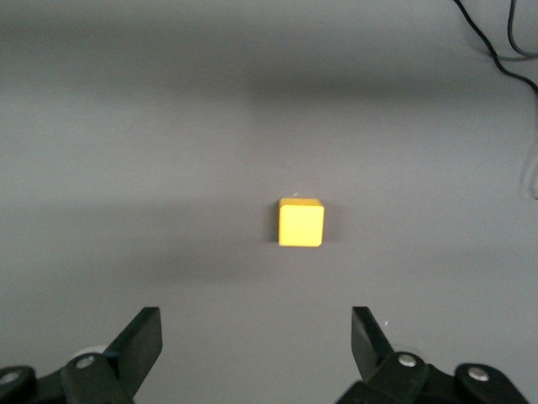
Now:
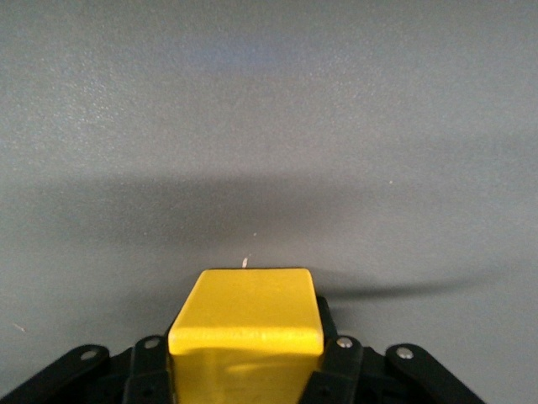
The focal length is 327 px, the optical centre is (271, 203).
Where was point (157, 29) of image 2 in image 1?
[274, 117]
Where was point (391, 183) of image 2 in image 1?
[343, 173]
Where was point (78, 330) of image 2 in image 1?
[229, 215]
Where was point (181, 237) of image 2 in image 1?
[271, 185]
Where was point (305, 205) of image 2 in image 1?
[314, 177]
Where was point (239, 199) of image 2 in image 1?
[293, 173]
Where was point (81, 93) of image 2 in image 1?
[246, 134]
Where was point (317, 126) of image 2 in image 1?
[321, 152]
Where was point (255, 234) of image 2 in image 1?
[296, 186]
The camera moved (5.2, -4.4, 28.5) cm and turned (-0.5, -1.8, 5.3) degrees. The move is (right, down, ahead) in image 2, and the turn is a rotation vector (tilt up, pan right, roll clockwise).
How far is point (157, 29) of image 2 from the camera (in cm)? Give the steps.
Match in image 1: (274, 117)
Lens distortion: small
With the camera's turn undone = (274, 117) rotated by (0.5, 1.8, -5.3) degrees = (276, 114)
Shift in x = 276 - 157 = 119 px
Pixels from centre = 276 - 271 = 5 px
Depth = (focal length * move right - pixels from centre * move ahead) / shift = (327 * 5.2 - 5 * 28.5) / 119 = (1700.4 - 142.5) / 119 = 1557.9 / 119 = 13.1 cm
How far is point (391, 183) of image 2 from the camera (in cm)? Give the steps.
Match in image 1: (343, 173)
Lens distortion: small
With the camera's turn undone = (343, 173) rotated by (0.5, 1.8, -5.3) degrees = (351, 163)
Shift in x = 351 - 391 = -40 px
Pixels from centre = 351 - 271 = 80 px
Depth = (focal length * move right - pixels from centre * move ahead) / shift = (327 * 5.2 - 80 * 28.5) / (-40) = (1700.4 - 2280) / (-40) = -579.6 / (-40) = 14.5 cm
